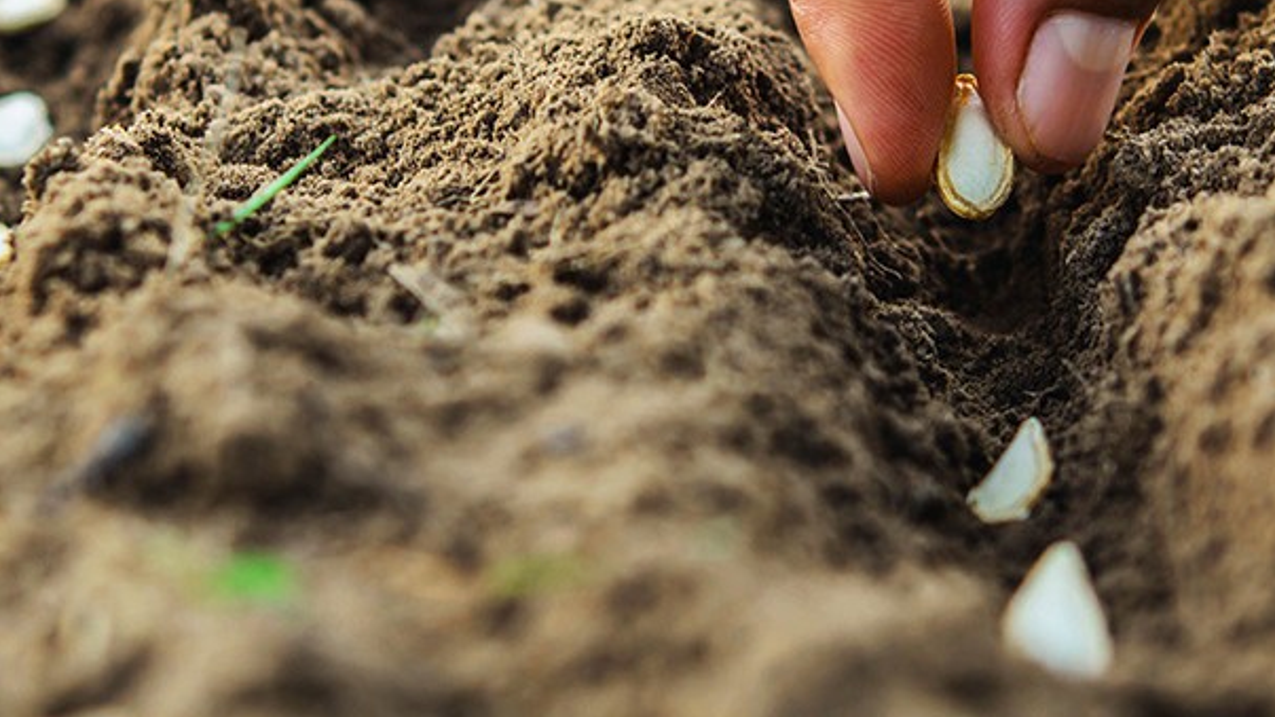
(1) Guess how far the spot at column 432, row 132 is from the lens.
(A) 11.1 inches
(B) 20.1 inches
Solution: A
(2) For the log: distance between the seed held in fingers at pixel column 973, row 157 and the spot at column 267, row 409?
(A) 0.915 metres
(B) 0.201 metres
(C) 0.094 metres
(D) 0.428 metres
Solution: C
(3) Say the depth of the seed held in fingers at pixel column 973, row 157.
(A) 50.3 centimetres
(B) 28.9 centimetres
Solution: B
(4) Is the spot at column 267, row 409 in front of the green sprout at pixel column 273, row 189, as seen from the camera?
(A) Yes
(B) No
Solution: A
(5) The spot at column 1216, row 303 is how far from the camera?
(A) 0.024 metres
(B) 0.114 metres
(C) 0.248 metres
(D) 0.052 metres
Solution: C
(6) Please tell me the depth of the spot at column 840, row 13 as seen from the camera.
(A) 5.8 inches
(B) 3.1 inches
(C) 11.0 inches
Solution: C
